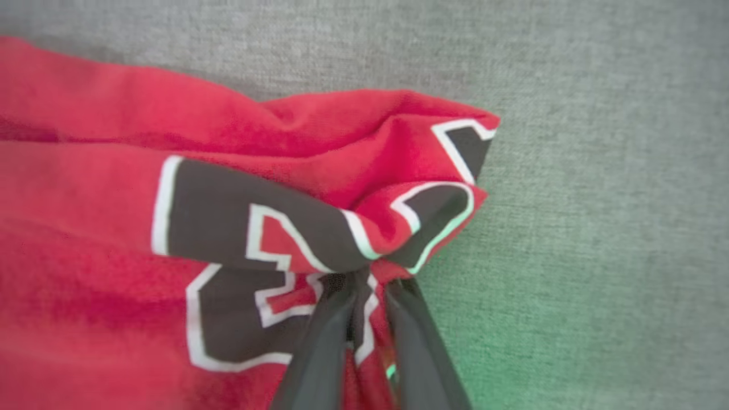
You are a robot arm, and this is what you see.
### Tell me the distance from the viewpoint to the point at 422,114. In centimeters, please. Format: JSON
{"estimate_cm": 8.0}

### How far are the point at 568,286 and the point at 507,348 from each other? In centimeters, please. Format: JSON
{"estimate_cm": 2.8}

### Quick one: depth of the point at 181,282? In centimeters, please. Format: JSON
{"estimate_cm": 9.2}

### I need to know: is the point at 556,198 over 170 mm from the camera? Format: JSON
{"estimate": false}

